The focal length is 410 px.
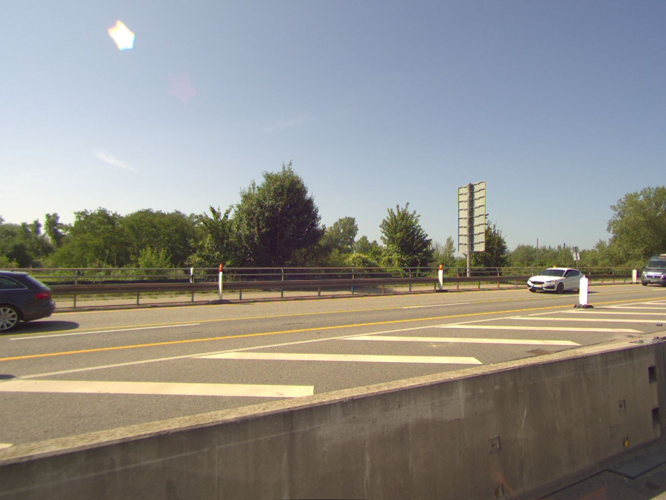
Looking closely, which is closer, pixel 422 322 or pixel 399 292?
pixel 422 322

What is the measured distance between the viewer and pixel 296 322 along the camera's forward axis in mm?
11269

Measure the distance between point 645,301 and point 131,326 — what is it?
2161 cm

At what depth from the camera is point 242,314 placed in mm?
12397

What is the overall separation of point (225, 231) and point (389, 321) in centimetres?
1393

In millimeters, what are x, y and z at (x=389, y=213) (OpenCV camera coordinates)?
(4575, -2880, 33456)

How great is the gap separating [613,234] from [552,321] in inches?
2288

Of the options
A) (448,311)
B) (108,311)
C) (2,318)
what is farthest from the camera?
(448,311)

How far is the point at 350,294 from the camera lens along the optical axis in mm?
19440

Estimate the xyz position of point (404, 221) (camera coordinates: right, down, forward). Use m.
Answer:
(5.63, -2.16, 32.49)

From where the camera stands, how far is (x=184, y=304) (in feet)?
47.8

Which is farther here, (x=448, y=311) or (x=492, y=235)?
(x=492, y=235)

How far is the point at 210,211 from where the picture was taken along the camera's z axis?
23146mm

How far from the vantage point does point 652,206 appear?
53400 millimetres

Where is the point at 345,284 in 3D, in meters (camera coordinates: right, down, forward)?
(0.75, 1.97, 24.68)

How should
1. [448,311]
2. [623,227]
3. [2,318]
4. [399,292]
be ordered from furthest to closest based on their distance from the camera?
[623,227] → [399,292] → [448,311] → [2,318]

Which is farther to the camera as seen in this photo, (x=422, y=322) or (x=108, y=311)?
(x=108, y=311)

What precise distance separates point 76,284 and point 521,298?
17.5 meters

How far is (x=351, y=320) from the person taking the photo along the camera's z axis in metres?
11.8

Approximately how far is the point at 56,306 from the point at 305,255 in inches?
669

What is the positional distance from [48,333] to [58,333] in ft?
0.71

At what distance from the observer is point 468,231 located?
32.4 m

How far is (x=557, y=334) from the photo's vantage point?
10320 millimetres
